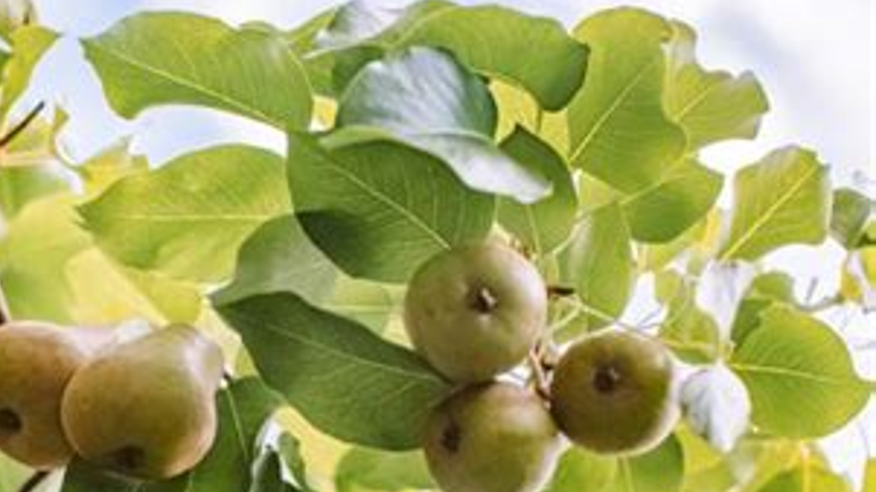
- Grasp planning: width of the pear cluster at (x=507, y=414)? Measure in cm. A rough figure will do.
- 9 cm or so.
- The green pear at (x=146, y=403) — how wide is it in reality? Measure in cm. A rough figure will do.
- Best guess: 6 cm.
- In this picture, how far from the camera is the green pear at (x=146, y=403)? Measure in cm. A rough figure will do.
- Estimated at 95 cm.
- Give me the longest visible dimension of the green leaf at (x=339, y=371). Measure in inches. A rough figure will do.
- close to 3 in
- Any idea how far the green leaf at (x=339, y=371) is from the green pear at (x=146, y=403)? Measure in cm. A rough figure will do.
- About 6 cm apart.
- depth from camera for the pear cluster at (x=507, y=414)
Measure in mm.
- Maybe 942 mm.
